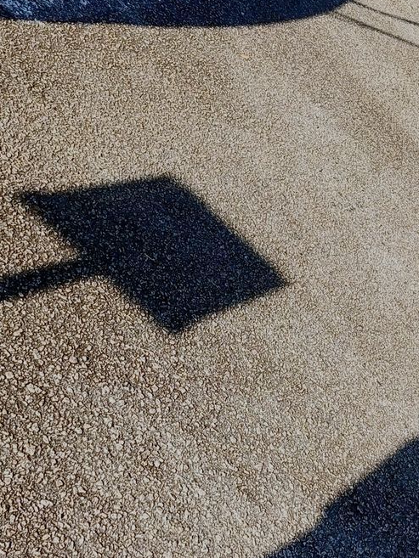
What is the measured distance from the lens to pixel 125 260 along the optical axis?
3335mm

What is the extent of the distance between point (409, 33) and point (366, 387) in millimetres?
3953

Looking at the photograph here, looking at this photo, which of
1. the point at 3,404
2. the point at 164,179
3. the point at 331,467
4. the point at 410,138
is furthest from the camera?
the point at 410,138

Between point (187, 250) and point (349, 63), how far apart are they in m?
2.68

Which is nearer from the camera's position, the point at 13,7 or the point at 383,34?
the point at 13,7

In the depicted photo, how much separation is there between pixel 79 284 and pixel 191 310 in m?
0.49

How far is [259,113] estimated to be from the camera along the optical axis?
4641mm

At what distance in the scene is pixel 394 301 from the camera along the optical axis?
414 cm

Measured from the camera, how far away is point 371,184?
15.6 feet

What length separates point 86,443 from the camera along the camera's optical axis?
272 cm

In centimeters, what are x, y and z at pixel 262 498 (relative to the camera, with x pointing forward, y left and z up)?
(293, -19, -80)

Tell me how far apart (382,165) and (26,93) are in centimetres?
226

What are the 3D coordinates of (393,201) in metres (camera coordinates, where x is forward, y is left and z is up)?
(4.76, -1.09, 0.46)

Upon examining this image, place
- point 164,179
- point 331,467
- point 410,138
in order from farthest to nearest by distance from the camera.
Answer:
point 410,138 → point 164,179 → point 331,467

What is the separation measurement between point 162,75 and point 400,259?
164 cm

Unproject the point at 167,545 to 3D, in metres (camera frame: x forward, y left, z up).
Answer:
(2.61, 0.13, -0.86)

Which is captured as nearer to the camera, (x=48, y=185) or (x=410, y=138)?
(x=48, y=185)

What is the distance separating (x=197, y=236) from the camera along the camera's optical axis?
12.0ft

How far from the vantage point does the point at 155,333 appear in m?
3.19

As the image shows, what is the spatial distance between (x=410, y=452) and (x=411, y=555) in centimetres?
50

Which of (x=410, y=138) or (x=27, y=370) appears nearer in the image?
(x=27, y=370)

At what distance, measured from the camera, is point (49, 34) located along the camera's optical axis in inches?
162

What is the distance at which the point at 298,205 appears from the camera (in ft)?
14.0
